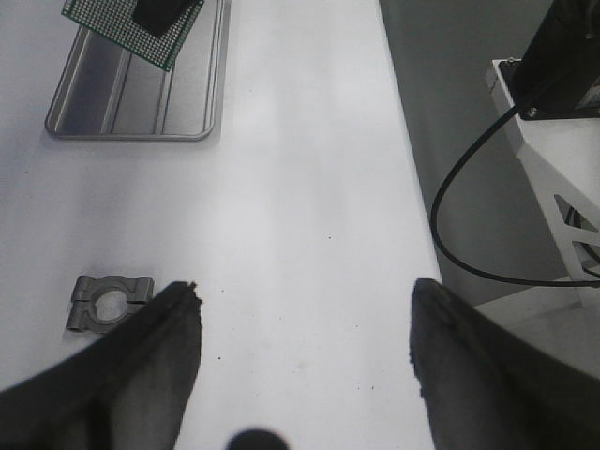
farther from viewpoint pixel column 318, row 47 vs pixel column 502, row 247	pixel column 502, row 247
farther object (pixel column 321, row 185 | pixel column 218, row 63)	pixel column 218, row 63
pixel column 246, row 114 distance to camera	0.436 metres
